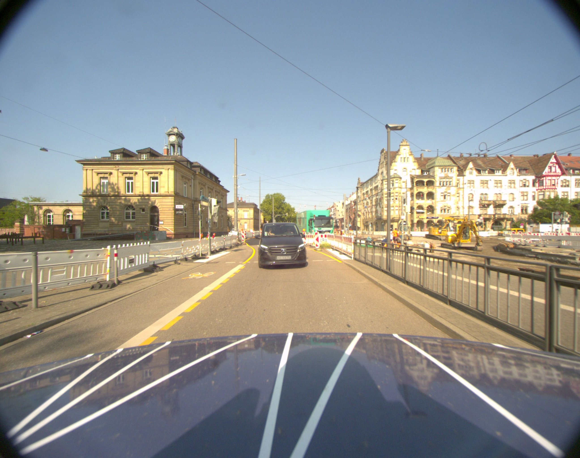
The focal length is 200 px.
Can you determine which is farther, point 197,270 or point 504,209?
point 504,209

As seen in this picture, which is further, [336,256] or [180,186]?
[180,186]

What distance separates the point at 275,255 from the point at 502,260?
1564 cm

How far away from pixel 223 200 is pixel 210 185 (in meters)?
8.20

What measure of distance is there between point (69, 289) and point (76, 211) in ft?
131

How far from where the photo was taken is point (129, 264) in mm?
6592

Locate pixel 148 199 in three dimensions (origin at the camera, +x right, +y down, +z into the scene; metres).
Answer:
(-18.61, -4.10, 26.52)

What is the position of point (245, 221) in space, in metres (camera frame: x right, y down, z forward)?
(-16.68, -3.65, 74.63)

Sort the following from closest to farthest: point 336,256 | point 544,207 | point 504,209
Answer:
point 336,256 < point 544,207 < point 504,209

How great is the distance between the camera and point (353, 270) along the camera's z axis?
7.35m

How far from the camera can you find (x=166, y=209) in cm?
2645

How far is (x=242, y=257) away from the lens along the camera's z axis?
12.3m

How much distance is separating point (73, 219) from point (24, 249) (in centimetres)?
1865

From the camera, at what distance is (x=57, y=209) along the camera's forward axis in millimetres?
32485

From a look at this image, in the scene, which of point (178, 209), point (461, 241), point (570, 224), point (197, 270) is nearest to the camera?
point (197, 270)

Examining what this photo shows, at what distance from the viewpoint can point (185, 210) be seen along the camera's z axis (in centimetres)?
2995

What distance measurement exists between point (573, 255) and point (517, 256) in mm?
3710

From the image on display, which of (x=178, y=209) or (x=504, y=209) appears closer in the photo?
(x=178, y=209)

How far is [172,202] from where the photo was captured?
2711cm

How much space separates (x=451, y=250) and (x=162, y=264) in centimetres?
2347

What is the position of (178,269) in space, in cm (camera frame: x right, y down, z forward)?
(-493, 166, 887)

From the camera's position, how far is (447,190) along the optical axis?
52112 millimetres

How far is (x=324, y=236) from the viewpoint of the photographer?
16.0m
